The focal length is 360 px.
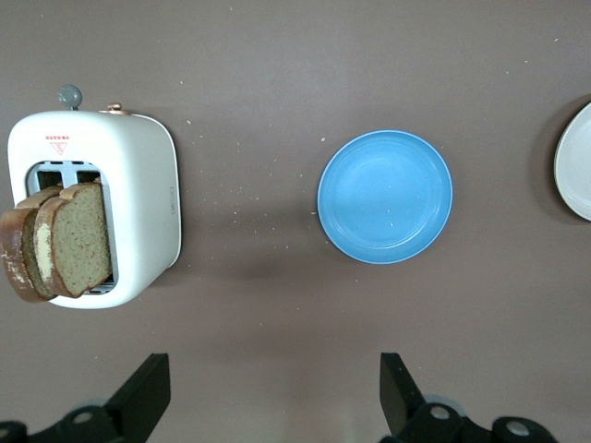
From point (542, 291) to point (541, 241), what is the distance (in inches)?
3.46

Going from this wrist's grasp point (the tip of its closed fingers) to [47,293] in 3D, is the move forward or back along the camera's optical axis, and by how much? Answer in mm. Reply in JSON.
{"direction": "forward", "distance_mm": 193}

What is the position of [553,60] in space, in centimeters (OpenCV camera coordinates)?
(36.1, -23.4, 50.3)

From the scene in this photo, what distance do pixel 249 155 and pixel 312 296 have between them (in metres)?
0.246

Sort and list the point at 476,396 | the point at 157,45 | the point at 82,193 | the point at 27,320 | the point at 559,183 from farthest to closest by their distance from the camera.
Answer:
the point at 476,396
the point at 27,320
the point at 559,183
the point at 157,45
the point at 82,193

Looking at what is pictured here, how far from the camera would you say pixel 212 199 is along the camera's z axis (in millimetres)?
545

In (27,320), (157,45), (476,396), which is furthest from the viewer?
(476,396)

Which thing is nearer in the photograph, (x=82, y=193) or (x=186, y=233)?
(x=82, y=193)

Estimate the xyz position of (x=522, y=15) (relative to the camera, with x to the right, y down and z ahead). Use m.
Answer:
(0.308, -0.290, 0.489)

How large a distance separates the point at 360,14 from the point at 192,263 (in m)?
0.440

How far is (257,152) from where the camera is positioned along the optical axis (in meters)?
0.529

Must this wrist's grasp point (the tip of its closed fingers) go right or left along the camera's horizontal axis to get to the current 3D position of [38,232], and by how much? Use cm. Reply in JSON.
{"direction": "left", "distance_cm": 22.6}

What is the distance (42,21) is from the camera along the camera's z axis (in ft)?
1.586

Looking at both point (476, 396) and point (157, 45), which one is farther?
point (476, 396)

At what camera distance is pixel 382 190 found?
0.539 meters

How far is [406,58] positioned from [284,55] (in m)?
0.171

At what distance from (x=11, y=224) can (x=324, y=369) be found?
495 millimetres

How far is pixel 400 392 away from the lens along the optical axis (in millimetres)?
118

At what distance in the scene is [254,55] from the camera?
497 mm

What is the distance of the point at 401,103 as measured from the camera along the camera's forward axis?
20.29 inches

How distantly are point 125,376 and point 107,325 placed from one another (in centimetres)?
10.0

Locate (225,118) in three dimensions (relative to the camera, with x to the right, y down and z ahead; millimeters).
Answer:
(-105, -155, 517)

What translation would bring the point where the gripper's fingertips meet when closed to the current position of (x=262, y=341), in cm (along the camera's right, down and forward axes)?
(-5.0, 13.5, 44.1)

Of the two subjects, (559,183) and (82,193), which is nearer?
(82,193)

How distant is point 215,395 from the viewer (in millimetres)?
630

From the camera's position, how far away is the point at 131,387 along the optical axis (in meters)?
0.121

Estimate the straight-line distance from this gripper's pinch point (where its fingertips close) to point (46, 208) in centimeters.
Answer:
29.0
